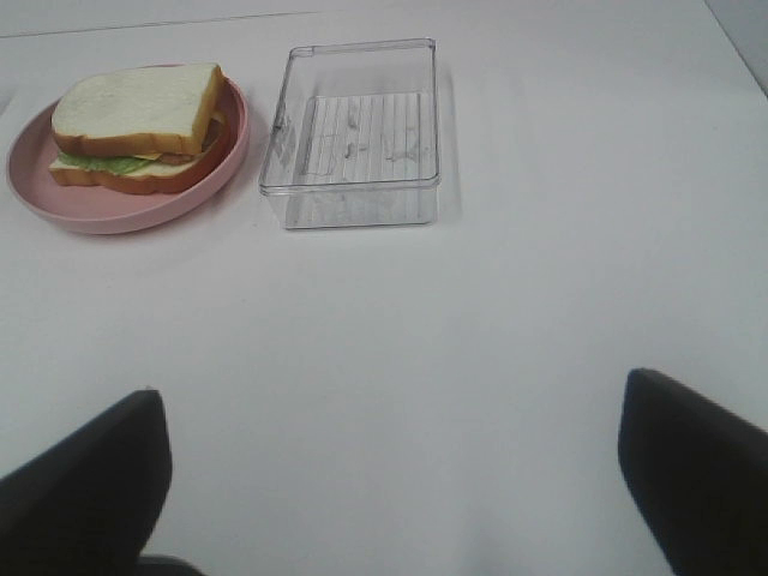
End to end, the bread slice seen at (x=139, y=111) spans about 0.137 meters.
